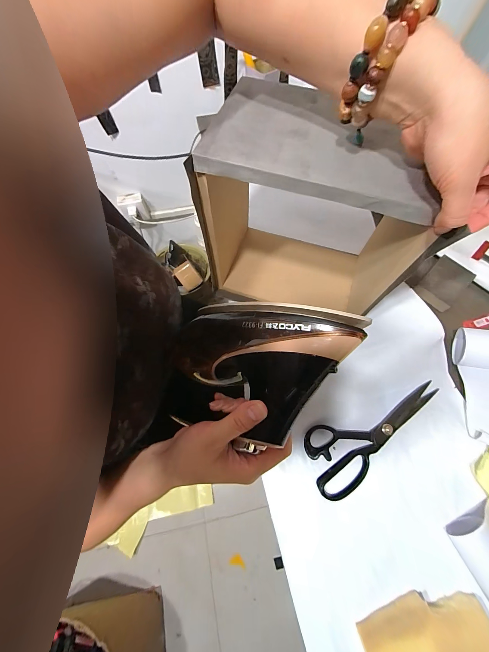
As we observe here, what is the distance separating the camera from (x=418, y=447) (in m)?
0.386

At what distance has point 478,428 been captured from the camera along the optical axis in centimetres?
38.0

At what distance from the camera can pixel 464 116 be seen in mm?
172

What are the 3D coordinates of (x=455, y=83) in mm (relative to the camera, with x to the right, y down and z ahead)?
(144, -165, 170)

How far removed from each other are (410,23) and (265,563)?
1.299m

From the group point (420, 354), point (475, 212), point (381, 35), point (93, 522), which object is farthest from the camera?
point (420, 354)

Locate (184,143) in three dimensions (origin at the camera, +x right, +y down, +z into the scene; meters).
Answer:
(-0.188, -0.571, 0.779)

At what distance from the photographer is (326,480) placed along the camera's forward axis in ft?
1.186

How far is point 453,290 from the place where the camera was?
46.8 cm

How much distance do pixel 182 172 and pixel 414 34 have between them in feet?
2.642

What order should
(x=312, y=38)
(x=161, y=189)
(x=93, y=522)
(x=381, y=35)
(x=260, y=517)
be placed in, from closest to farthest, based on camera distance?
(x=381, y=35) < (x=312, y=38) < (x=93, y=522) < (x=161, y=189) < (x=260, y=517)

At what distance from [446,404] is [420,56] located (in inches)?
17.27

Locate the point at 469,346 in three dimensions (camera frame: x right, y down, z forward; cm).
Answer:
(37.8, 3.5, 41.9)

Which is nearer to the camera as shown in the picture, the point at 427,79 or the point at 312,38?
the point at 427,79

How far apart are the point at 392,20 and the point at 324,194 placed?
11.2cm

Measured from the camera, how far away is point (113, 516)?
0.286 meters

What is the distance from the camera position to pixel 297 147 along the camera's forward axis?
0.258 metres

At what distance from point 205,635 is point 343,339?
1332 mm

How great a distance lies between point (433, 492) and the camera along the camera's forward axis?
1.210 feet

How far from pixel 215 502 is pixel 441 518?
84.3 cm

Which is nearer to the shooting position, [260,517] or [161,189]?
[161,189]

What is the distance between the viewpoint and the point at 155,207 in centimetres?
99.3

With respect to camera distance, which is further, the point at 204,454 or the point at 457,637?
the point at 457,637
